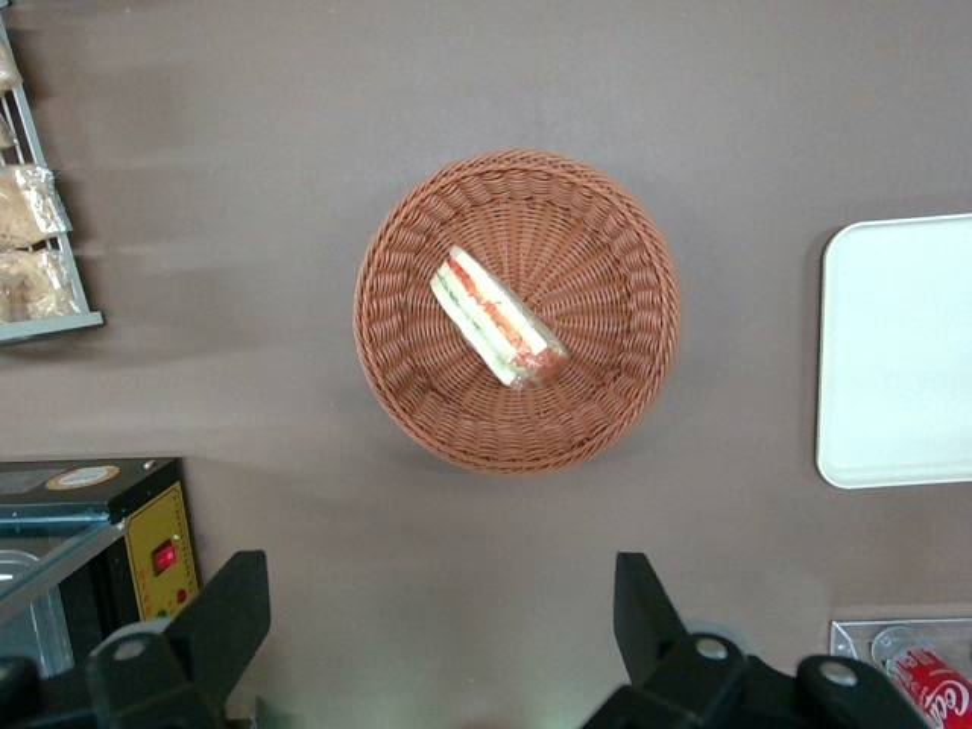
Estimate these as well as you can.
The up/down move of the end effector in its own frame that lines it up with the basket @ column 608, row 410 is 0.051 metres down.
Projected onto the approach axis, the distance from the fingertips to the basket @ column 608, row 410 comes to 0.398 metres.
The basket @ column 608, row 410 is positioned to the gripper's right.
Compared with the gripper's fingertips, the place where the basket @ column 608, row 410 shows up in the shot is higher.
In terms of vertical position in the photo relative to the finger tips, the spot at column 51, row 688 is further down.
